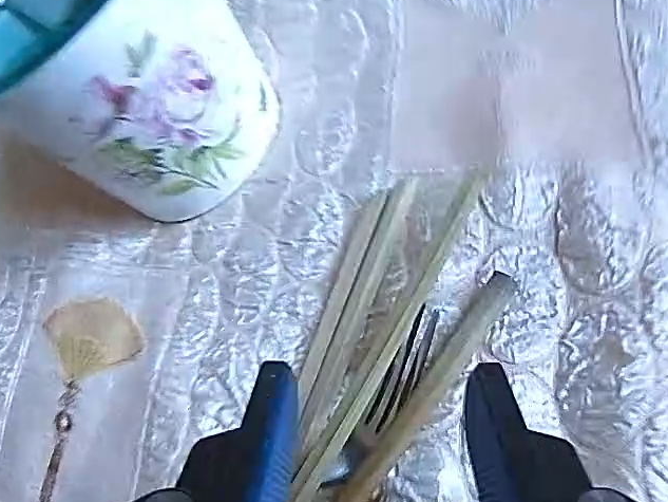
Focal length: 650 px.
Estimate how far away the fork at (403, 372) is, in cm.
20.8
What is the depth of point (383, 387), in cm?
20.2
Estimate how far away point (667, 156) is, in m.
0.20
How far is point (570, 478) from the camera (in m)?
0.09
